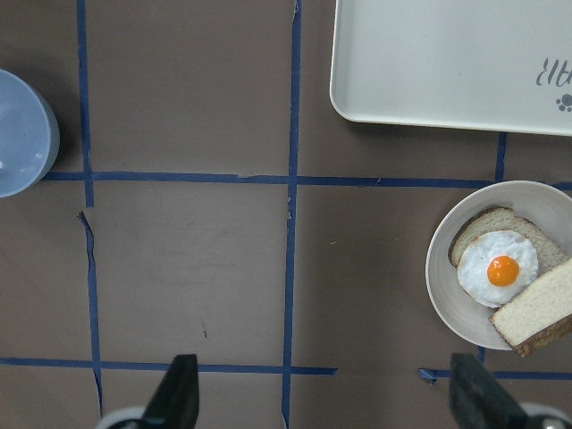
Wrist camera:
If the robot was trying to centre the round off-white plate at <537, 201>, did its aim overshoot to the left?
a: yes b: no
a
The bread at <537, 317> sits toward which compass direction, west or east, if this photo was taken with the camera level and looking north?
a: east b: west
a
